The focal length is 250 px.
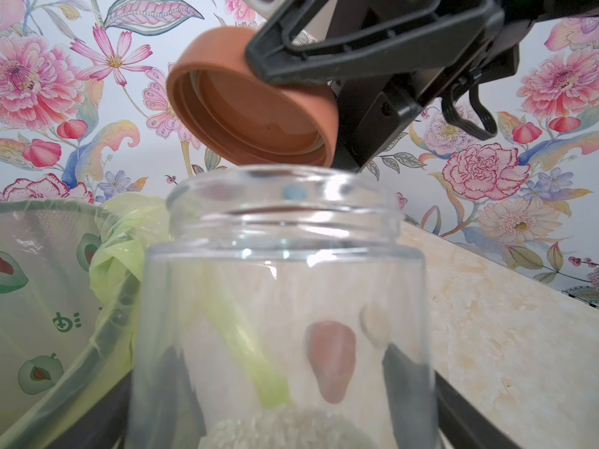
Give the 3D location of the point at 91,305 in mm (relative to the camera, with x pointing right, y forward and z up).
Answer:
(-200, 231, -73)

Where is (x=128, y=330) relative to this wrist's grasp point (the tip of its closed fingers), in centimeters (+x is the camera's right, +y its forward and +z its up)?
(-8.2, 3.0, -0.3)

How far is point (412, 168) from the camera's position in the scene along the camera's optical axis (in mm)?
732

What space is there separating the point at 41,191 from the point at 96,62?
20.9 centimetres

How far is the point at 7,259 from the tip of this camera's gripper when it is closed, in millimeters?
270

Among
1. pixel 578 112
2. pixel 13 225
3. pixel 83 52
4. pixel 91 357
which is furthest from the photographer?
pixel 578 112

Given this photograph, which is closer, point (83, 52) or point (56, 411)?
point (56, 411)

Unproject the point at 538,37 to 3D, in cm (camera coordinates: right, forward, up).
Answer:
(44.2, 49.1, 32.6)

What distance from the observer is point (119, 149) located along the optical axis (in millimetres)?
425

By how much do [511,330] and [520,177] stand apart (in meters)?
0.316

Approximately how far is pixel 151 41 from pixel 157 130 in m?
0.135

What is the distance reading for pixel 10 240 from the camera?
0.653ft

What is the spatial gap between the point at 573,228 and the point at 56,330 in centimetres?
86.2

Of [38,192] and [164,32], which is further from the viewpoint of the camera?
[164,32]

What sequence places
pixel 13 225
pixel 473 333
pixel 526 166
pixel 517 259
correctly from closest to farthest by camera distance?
pixel 13 225, pixel 473 333, pixel 526 166, pixel 517 259

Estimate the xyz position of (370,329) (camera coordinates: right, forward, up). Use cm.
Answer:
(1.7, 6.5, -2.5)

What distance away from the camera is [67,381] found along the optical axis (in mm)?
101

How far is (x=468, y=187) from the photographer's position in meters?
0.654

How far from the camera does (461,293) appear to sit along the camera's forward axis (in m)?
0.521

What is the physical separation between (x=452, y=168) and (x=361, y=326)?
72.3 cm

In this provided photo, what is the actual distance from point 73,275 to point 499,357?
0.579m

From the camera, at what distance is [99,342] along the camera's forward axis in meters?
0.116

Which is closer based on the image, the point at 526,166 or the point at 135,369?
the point at 135,369

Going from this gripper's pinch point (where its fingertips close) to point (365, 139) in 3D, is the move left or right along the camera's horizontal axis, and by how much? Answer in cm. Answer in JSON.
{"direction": "right", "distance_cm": 4.5}

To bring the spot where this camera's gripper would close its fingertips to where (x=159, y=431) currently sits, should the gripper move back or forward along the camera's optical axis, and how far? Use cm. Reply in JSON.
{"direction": "back", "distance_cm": 3.6}

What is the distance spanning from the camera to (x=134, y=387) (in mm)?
69

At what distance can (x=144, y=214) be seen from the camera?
6.73 inches
